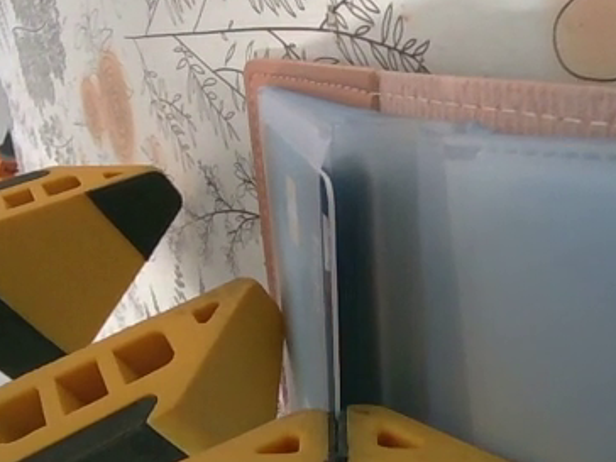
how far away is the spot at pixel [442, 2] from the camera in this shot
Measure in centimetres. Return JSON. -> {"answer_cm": 9.1}
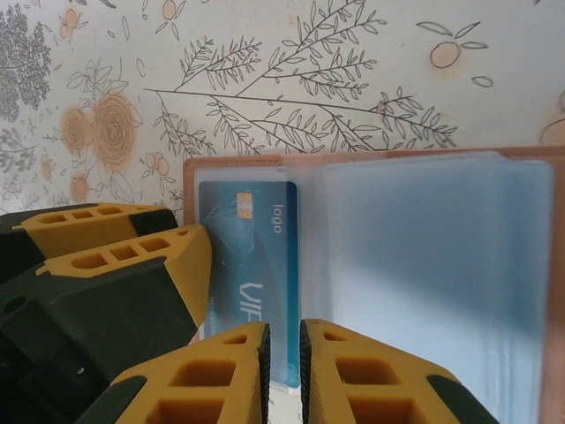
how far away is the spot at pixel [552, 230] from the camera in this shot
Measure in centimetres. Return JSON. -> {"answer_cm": 9.9}
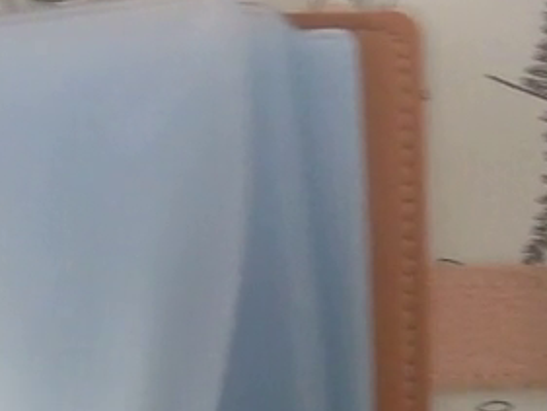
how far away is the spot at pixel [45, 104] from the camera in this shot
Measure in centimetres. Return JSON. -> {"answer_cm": 12.3}
